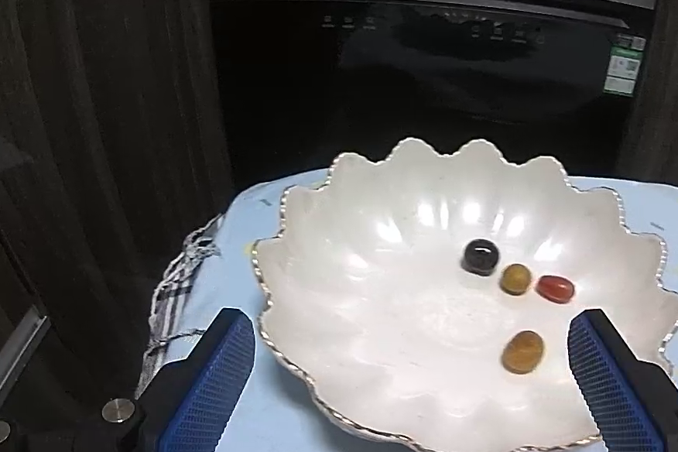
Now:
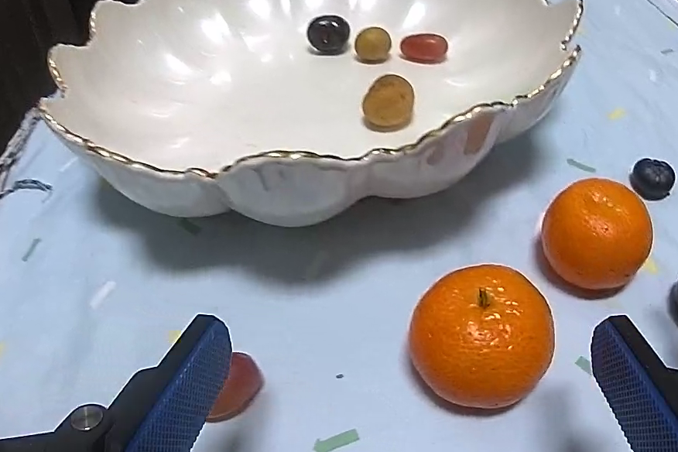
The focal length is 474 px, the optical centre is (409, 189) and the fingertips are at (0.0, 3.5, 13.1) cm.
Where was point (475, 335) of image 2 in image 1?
out of view
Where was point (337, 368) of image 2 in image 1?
out of view
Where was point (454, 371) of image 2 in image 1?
out of view
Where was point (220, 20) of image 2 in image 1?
[392, 221]
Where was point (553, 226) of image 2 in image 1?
out of view
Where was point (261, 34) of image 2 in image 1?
[424, 243]
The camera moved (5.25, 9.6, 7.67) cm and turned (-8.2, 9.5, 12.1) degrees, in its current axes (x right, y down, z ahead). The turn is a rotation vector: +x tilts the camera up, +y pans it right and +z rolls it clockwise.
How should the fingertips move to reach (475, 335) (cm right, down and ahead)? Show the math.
In image 1: out of view, so can't triangulate
Depth: about 12.7 cm
Right of the camera: about 1.8 cm
Down from the camera: about 4.1 cm
From the fingertips = (right, down, depth) - fingertips = (1.8, 4.1, 12.7) - (0.0, 3.5, 13.1) = (1.8, 0.6, -0.4) cm
If I closed now, would that point be between the fingertips? yes
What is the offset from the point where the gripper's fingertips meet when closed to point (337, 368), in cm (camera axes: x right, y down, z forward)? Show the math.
In image 1: out of view, so can't triangulate
Depth: about 15.3 cm
Right of the camera: about -2.5 cm
Down from the camera: about 6.2 cm
From the fingertips = (right, down, depth) - fingertips = (-2.5, 6.2, 15.3) - (0.0, 3.5, 13.1) = (-2.5, 2.7, 2.2) cm
If I closed now, would that point be between the fingertips? no
